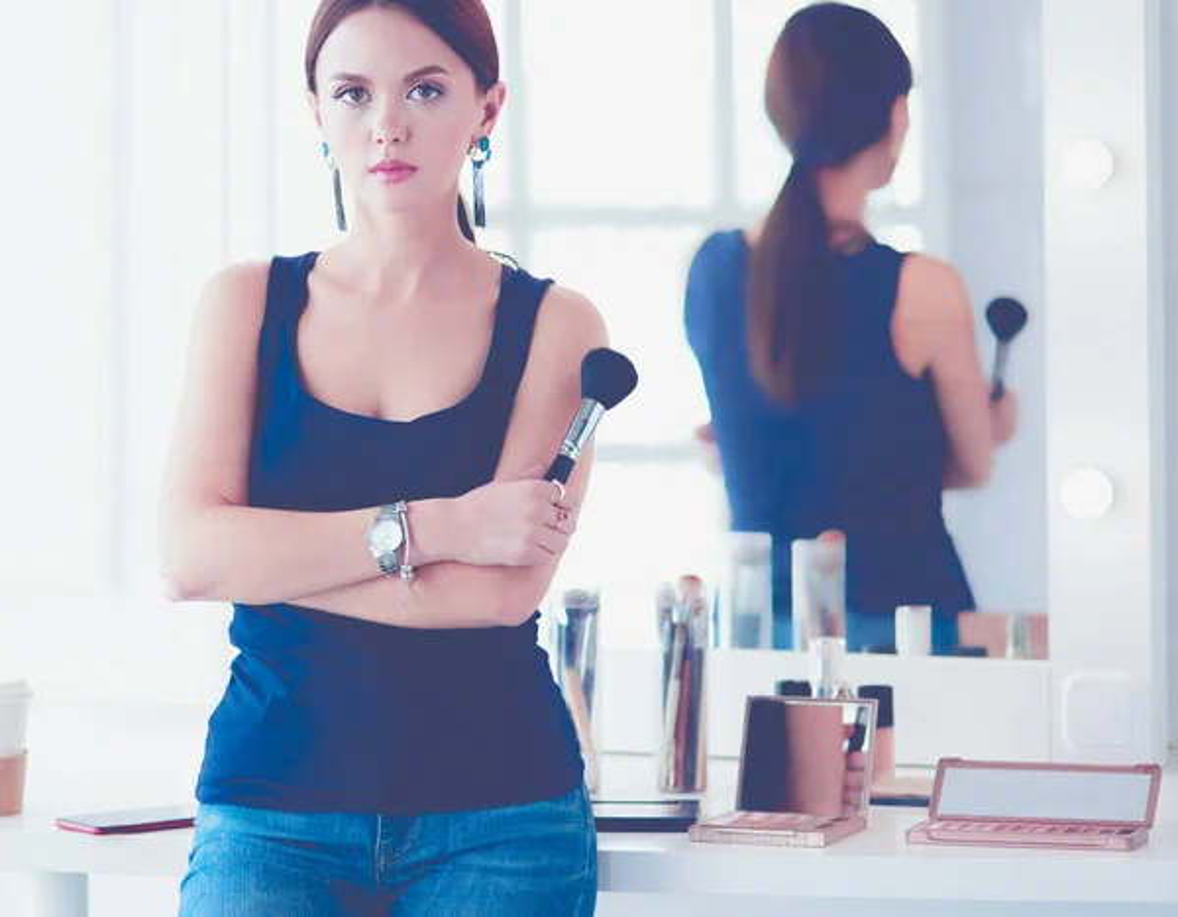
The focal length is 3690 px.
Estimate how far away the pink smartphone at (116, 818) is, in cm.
358.1
